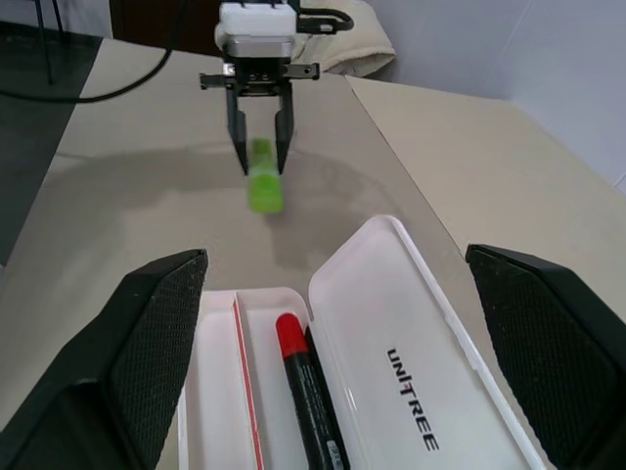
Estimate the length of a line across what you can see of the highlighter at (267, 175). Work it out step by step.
True size: about 2.6 cm
Edge pixels: (247, 175), (279, 175)
Size in the image = 279 - 247 = 32 px
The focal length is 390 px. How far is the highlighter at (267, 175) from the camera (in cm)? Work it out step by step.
Distance = focal length * true size / size in the image = 390 * 2.6 / 32 = 31.7 cm
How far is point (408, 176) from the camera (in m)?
0.477
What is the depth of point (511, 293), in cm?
8.2
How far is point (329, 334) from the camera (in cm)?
26.0
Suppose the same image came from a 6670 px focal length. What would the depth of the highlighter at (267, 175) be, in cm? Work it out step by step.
Distance = focal length * true size / size in the image = 6670 * 2.6 / 32 = 541.9 cm
